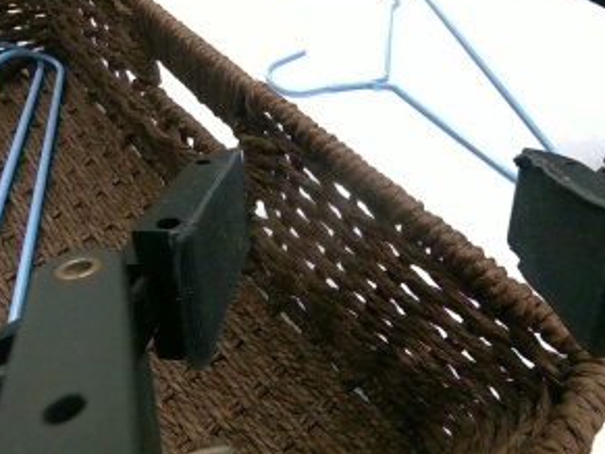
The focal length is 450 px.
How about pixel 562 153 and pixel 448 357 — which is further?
pixel 562 153

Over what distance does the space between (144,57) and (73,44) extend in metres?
0.103

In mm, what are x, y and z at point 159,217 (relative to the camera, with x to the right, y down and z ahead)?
(-25, -2, 81)

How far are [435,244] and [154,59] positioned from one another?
6.52 inches

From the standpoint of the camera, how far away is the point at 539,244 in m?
0.094

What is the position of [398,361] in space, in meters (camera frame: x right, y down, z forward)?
(0.037, 0.052, 0.172)

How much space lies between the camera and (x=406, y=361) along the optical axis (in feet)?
0.545

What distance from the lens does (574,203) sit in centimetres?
8.2

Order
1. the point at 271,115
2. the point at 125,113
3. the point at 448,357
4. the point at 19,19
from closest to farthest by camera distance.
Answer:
the point at 448,357, the point at 271,115, the point at 125,113, the point at 19,19

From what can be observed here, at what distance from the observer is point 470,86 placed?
37.4 centimetres

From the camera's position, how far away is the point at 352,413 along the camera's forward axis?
20.4 cm

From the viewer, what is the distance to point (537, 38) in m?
0.435

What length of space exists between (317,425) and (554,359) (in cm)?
11.9

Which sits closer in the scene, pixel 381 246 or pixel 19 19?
pixel 381 246

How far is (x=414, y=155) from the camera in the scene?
0.314 meters

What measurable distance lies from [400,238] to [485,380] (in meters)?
0.052

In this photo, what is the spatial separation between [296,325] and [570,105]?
1.043 feet

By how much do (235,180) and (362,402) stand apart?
145 mm

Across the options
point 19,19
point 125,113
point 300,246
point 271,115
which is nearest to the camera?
point 271,115

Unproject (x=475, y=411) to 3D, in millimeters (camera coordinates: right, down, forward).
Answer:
(58, 62, 147)

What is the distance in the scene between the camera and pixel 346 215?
15.9cm

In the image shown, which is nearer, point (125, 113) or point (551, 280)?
point (551, 280)

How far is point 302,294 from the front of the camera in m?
0.209
